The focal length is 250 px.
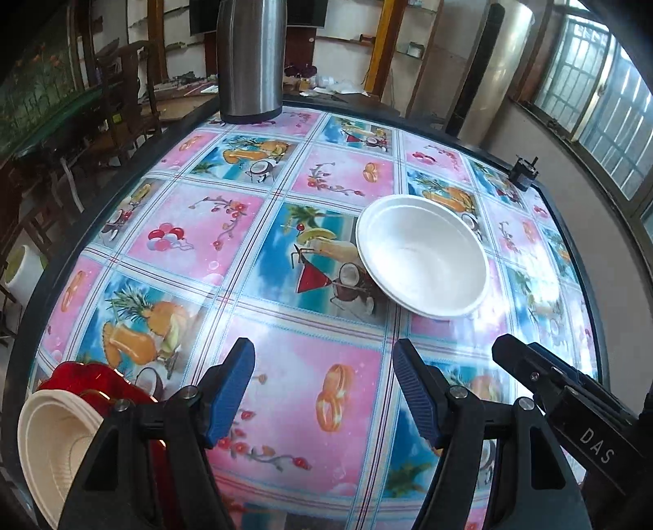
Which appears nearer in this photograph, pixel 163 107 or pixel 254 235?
pixel 254 235

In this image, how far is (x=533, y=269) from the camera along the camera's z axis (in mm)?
278

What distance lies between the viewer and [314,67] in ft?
5.236

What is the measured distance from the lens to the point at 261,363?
0.592ft

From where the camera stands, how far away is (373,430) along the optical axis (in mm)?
162

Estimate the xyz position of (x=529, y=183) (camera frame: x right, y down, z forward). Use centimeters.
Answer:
(45.1, -20.6, 39.0)

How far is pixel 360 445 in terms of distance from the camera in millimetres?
154

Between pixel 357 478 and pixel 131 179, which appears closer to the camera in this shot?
pixel 357 478

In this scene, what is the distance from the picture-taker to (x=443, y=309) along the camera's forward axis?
17.2 centimetres

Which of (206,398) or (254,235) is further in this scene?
(254,235)

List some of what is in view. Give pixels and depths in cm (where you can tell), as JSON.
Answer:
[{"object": "red plate", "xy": [89, 379]}, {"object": "cream ridged bowl", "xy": [49, 444]}, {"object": "white bowl", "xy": [422, 254], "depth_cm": 25.4}, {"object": "tall steel flask", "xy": [251, 61]}]

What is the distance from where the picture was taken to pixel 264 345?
18.8 cm

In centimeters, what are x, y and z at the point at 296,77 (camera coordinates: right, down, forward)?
(-22.6, -163.4, 157.9)

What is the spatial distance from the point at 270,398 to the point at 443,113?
231.5 cm

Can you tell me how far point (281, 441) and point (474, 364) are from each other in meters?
0.181

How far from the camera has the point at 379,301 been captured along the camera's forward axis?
0.219 meters

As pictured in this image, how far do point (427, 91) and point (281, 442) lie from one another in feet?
7.561

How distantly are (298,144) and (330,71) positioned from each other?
6.656 ft
